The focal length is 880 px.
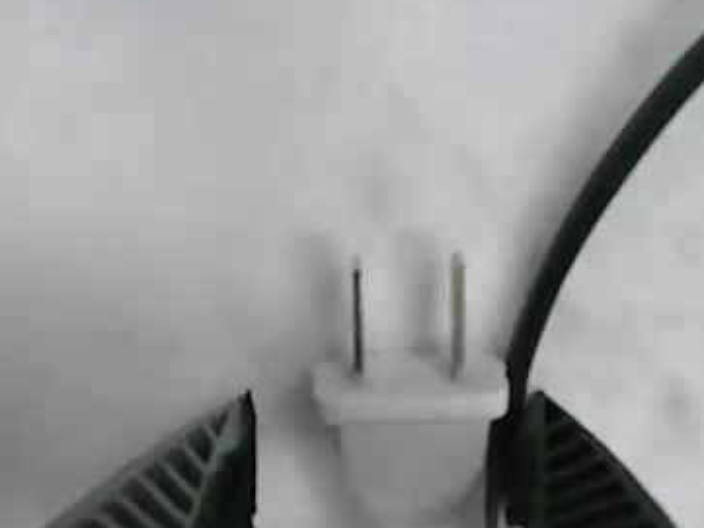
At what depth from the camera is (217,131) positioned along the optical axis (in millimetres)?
114

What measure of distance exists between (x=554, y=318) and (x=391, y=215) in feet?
0.09

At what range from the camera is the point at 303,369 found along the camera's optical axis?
12.5cm

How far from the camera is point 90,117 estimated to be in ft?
0.37

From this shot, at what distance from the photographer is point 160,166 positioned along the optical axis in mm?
115

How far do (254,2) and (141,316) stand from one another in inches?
1.79

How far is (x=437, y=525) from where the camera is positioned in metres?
0.12

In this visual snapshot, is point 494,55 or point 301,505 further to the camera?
point 301,505

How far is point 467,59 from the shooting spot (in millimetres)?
111

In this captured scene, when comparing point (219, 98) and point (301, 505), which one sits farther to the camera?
point (301, 505)

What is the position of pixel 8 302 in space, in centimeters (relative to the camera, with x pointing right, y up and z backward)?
(-4.8, -0.5, -12.2)

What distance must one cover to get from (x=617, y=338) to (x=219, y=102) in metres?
0.06

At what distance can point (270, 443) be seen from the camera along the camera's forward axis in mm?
130

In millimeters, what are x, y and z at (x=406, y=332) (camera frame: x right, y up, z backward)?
(8, -10, -123)

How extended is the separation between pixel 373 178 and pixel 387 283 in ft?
0.05

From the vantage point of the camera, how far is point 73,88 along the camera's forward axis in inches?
4.40

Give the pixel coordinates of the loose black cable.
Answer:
(662, 112)
